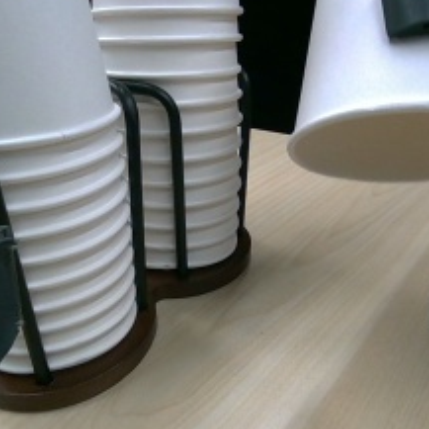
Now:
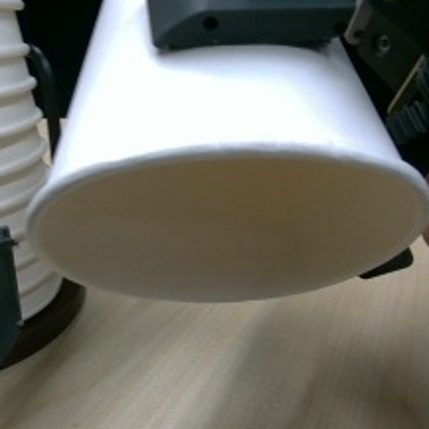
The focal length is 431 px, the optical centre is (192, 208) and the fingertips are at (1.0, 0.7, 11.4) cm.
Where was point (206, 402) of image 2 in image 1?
[357, 330]
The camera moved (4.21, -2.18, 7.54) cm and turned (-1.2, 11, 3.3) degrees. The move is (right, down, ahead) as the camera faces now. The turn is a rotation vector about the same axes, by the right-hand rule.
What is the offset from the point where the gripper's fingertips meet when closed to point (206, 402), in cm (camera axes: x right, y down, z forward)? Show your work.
Same point in image 1: (357, 330)
Lens distortion: small
Corrected for the turn = (357, 330) rotated by (1.2, -11, -3.3) degrees = (273, 307)
Disparity in y = 307 − 402 = -95 px
Pixels from centre = 307 − 208 = 99 px
Depth = (focal length × move down − pixels from centre × move ahead) / disparity = (431 × (-2.18) − 99 × 7.54) / (-95) = (-939.58 − 746.46) / (-95) = -1686.04 / (-95) = 17.7 cm
Right of the camera = (x − centre x) × depth / focal length = (206 − 192) × 17.7 / 431 = 0.6 cm
Down from the camera = (y − centre y) × depth / focal length = (402 − 208) × 17.7 / 431 = 8.0 cm
From the fingertips = (right, down, depth) − fingertips = (0.6, 8.0, 17.7) − (1.0, 0.7, 11.4) = (-0.4, 7.3, 6.3) cm
Is that point where the fingertips would close? no
